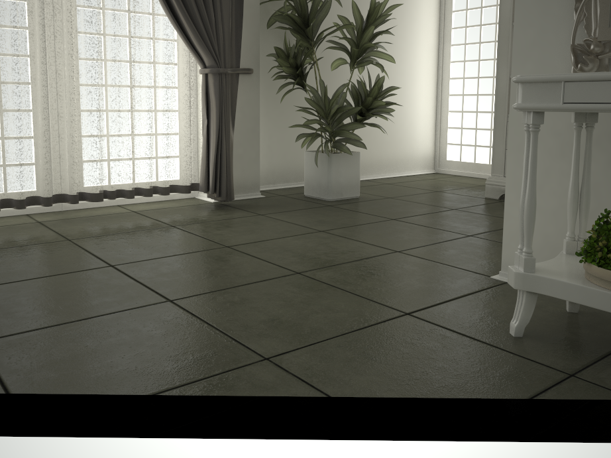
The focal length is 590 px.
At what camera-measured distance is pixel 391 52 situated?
219 inches

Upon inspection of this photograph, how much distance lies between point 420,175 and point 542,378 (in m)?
4.58

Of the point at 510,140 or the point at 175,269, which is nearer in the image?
the point at 510,140

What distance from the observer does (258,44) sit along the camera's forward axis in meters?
4.30

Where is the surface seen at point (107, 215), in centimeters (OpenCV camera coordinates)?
(-126, -9, 374)

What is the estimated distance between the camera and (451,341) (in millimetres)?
1810

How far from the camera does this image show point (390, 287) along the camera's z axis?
2322mm

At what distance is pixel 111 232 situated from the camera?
3253mm

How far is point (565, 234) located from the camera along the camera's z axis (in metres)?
2.21

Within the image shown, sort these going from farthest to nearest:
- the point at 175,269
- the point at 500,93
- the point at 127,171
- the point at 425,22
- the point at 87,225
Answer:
1. the point at 425,22
2. the point at 500,93
3. the point at 127,171
4. the point at 87,225
5. the point at 175,269

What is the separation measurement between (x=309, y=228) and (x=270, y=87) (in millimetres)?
1827

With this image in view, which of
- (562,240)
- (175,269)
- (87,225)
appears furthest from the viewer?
(87,225)

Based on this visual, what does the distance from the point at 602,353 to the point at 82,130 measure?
309 centimetres

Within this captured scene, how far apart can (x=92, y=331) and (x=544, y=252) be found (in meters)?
1.67

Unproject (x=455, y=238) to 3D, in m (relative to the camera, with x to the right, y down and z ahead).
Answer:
(0.82, 0.05, 3.18)

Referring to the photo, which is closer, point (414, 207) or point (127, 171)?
point (127, 171)

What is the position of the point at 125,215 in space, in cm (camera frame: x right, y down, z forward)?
(-114, -9, 374)

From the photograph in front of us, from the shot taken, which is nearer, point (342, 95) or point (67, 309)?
point (67, 309)

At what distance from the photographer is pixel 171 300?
2.16 m

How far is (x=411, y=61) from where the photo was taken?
18.9 feet

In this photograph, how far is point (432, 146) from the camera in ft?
20.2

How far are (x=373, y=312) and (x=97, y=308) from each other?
37.7 inches

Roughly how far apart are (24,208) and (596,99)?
3061 millimetres
